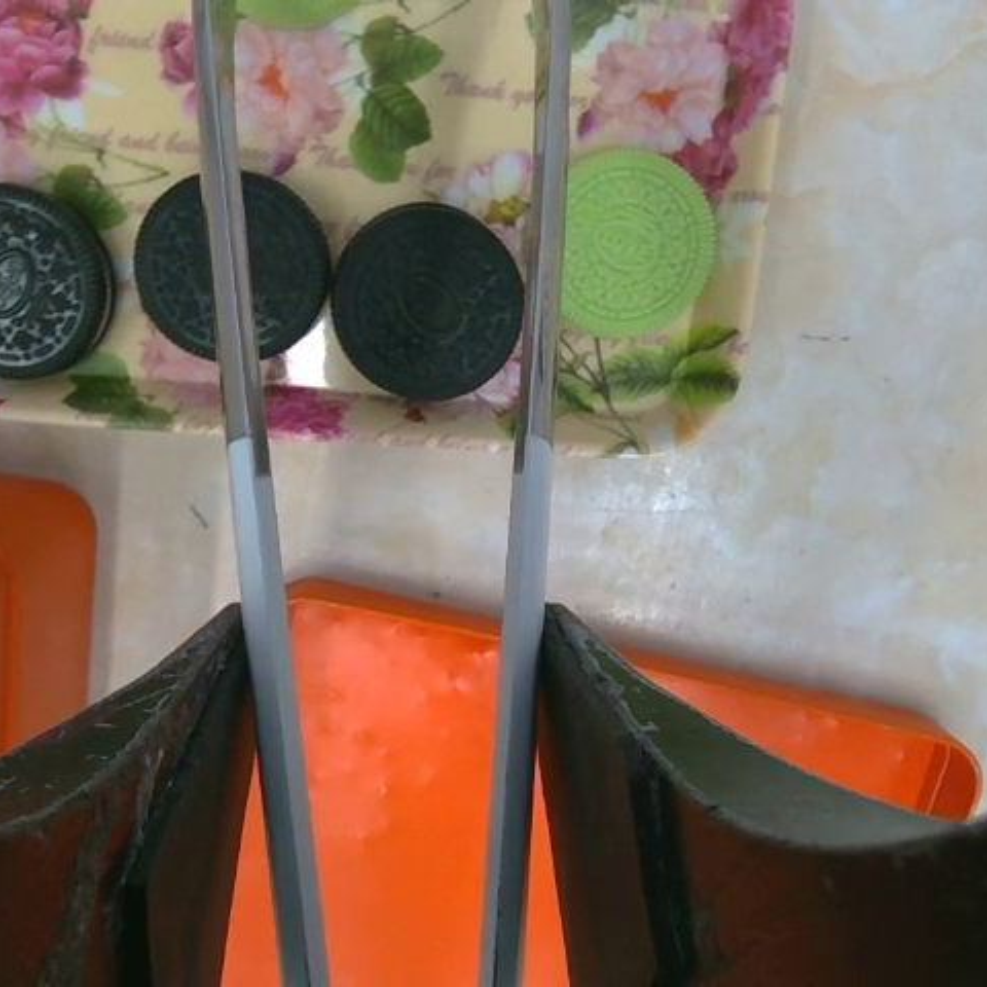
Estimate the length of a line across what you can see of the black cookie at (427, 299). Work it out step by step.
Actual span ≈ 4.6 cm
Edges: (427, 204), (427, 399)
Apparent span = 399 - 204 = 195 px
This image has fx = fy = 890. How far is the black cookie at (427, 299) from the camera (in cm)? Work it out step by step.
Depth = focal length · actual span / apparent span = 890 · 4.6 / 195 = 21.0 cm
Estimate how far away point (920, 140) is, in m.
0.219
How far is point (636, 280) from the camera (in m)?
0.215
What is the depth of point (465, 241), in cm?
20.8
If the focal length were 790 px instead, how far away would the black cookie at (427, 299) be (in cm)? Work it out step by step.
Depth = focal length · actual span / apparent span = 790 · 4.6 / 195 = 18.6 cm
